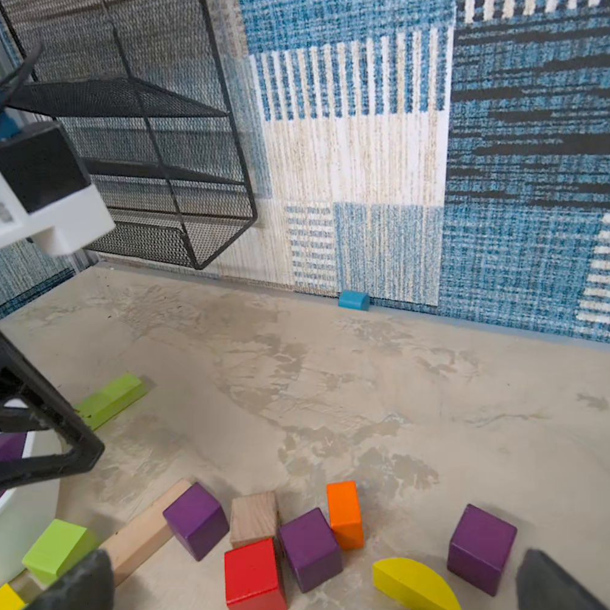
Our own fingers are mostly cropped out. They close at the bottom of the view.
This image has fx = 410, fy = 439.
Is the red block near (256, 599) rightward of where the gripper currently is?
No.

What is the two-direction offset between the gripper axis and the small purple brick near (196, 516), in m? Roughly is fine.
0.08m left / 0.13m down.

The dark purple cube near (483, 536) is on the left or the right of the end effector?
Right.

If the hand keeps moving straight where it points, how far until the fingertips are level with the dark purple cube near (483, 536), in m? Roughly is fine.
0.11m.

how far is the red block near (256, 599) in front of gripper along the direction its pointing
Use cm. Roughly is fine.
9cm.

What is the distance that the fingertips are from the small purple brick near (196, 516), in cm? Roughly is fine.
21cm.

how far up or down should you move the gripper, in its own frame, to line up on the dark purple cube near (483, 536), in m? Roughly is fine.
0.11m down.

